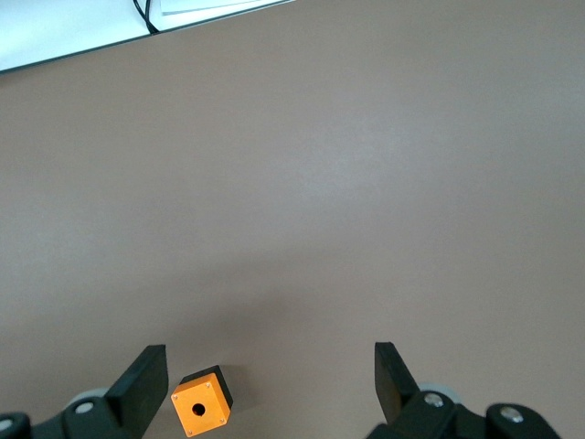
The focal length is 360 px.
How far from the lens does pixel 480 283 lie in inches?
24.62

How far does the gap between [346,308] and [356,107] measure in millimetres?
356

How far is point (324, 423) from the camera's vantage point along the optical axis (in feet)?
2.124

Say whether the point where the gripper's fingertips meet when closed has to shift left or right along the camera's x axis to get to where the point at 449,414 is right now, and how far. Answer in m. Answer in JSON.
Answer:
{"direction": "right", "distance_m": 0.054}

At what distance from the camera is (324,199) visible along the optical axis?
2.055 feet

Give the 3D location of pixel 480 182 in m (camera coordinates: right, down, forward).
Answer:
(0.325, -0.067, 0.616)

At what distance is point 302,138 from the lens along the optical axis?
62.2cm

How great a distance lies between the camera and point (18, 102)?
633 mm

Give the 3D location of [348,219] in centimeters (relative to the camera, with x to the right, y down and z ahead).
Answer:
(9.5, -0.3, 62.7)

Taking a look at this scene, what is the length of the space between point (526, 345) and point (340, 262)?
14.44 inches

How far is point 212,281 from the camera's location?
2.100 ft

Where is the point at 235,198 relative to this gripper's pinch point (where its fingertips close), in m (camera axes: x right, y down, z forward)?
(-0.095, -0.101, 0.467)

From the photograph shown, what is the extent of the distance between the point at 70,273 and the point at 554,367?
0.894 m

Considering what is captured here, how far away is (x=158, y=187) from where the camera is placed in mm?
634

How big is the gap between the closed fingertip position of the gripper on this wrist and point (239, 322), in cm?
50.3

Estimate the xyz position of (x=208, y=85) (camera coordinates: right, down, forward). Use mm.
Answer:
(-152, -239, 622)

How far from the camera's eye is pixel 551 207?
0.615 m

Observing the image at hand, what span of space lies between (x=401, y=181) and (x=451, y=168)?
8.9 cm

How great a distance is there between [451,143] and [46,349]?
32.64 inches

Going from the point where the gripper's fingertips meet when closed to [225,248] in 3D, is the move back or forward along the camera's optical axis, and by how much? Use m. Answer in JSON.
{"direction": "forward", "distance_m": 0.472}

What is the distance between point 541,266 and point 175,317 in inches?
26.06

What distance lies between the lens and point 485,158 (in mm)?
614
